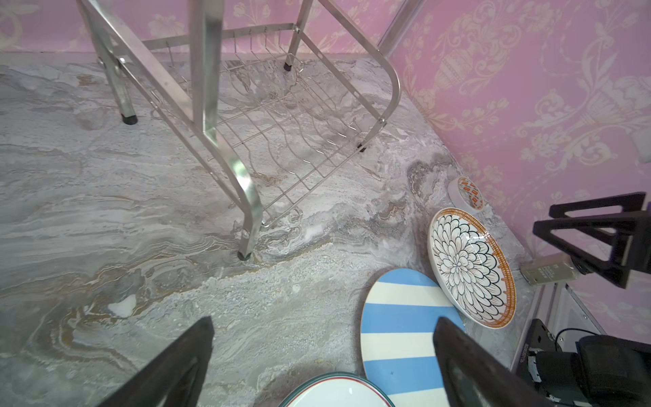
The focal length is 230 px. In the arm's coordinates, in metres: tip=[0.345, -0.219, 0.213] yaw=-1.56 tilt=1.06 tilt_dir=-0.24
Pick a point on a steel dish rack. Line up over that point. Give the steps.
Steel dish rack: at (303, 139)
Going straight down, the gripper lands at: (245, 342)
Gap right in the picture: about 0.056 m
Gap up in the picture: about 0.304 m
Picture right, in the arm's axes = (cos(yaw), sin(yaw)) = (cos(-1.56), sin(-1.56)) = (0.011, -1.000)
Picture up, in the arm's axes = (-sin(yaw), cos(yaw)) = (1.000, 0.011)
Move = gap right * picture right + gap up * picture up = 0.056 * (0.011, -1.000) + 0.304 * (1.000, 0.011) = (0.305, -0.053) m
Goal = tip + move = (0.345, -0.219) + (0.305, -0.053) = (0.650, -0.272) m
Length of the move = sqrt(0.305^2 + (-0.053)^2) = 0.310 m
Lined up to begin with (within 0.02 m)? 0.310 >= 0.02, so no
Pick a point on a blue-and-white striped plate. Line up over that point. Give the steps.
Blue-and-white striped plate: at (405, 306)
Going straight down, the gripper lands at: (245, 342)
Gap right in the picture: about 0.232 m
Gap up in the picture: about 0.044 m
Picture right, in the arm's axes = (cos(yaw), sin(yaw)) = (cos(-1.56), sin(-1.56)) = (0.011, -1.000)
Picture up, in the arm's axes = (-sin(yaw), cos(yaw)) = (1.000, 0.011)
Move = gap right * picture right + gap up * picture up = 0.232 * (0.011, -1.000) + 0.044 * (1.000, 0.011) = (0.047, -0.232) m
Goal = tip + move = (0.345, -0.219) + (0.047, -0.232) = (0.392, -0.451) m
Length of the move = sqrt(0.047^2 + (-0.232)^2) = 0.237 m
Lined up to begin with (within 0.02 m)? 0.237 >= 0.02, so no
